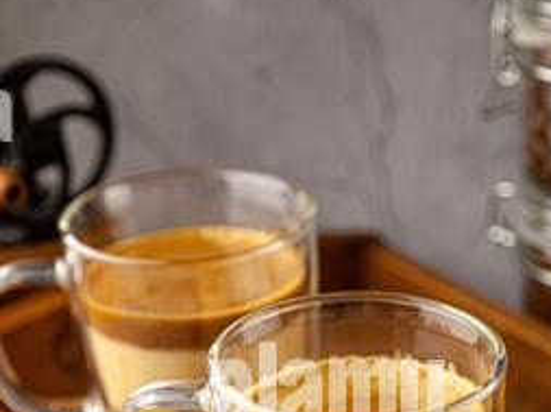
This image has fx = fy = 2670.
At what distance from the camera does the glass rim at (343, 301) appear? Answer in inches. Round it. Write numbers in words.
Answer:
Thirty-one inches
